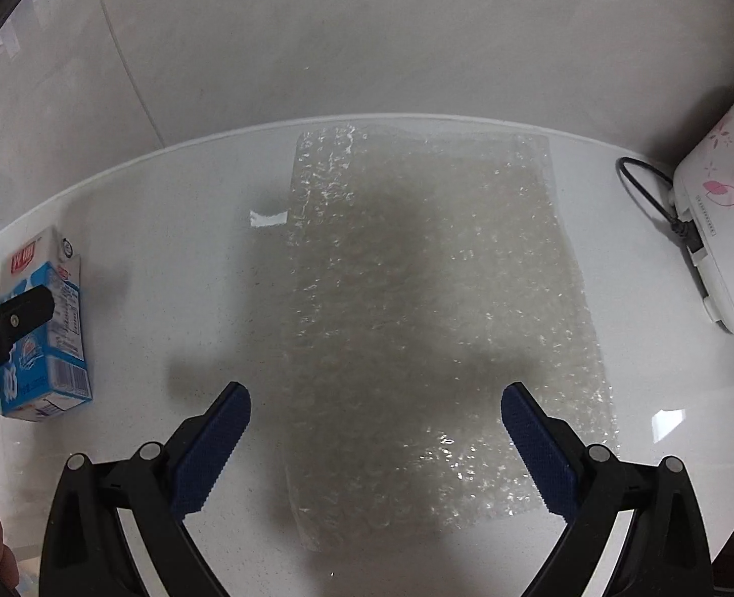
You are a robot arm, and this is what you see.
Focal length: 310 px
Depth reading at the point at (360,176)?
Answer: About 17.7 cm.
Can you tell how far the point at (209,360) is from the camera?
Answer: About 14.1 cm.
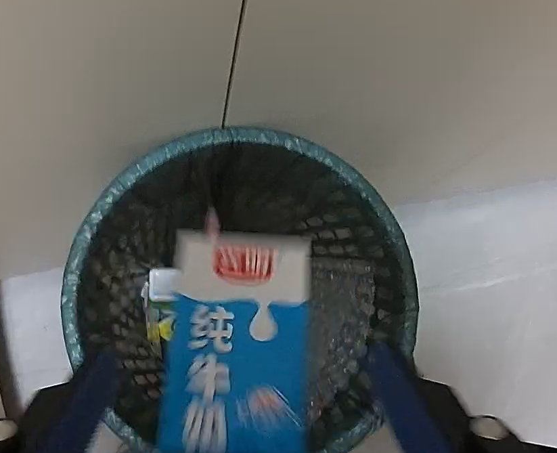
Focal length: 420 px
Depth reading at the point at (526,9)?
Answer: About 15.4 cm.
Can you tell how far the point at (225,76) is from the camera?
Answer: About 18.1 cm.
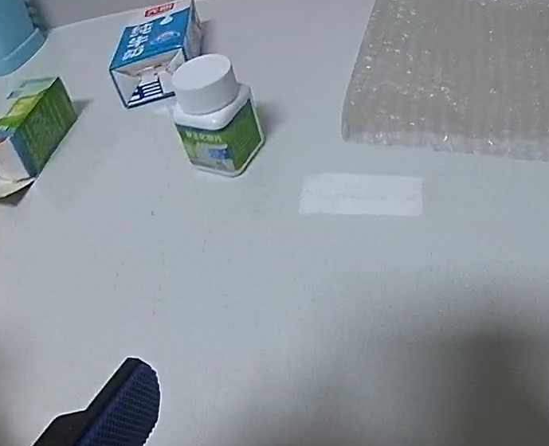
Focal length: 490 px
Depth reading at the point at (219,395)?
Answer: About 22.3 cm.
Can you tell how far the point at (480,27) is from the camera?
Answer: About 37.3 cm.
